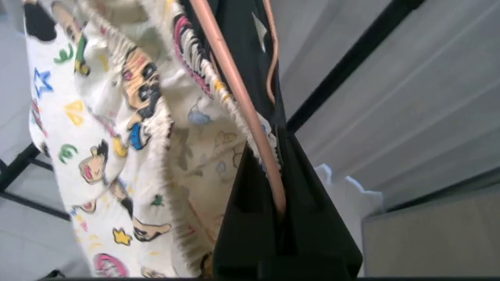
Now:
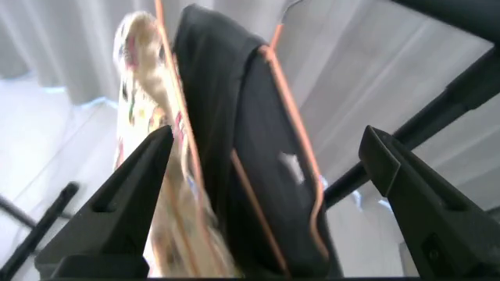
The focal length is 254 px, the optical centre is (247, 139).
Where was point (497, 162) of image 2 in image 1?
[453, 146]
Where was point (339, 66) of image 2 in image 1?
[323, 36]
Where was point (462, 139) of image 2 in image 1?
[426, 121]
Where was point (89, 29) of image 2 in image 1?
out of view
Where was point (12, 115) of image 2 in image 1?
out of view
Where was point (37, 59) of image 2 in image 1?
out of view
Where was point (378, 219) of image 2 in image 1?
[345, 196]
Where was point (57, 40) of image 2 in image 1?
out of view
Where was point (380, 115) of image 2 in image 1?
[357, 91]
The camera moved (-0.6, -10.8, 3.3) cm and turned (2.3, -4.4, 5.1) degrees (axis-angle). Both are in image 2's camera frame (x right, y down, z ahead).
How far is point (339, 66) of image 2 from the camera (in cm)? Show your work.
Match in image 1: (323, 36)
Lens distortion: small
With the camera's turn undone = (323, 36) rotated by (-2.3, 4.4, -5.1) degrees = (334, 38)
Disparity in y = 38 − 66 = -28 px
Pixels from centre = 38 − 139 = -101 px
Depth = (focal length × move down − pixels from centre × move ahead) ÷ disparity = (254 × (-10.8) − (-101) × 3.3) ÷ (-28) = (-2743.2 − (-333.3)) ÷ (-28) = -2409.9 ÷ (-28) = 86.1 cm
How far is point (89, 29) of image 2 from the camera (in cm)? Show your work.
Match in image 1: out of view, so can't triangulate
Estimated depth ≈ 99.2 cm
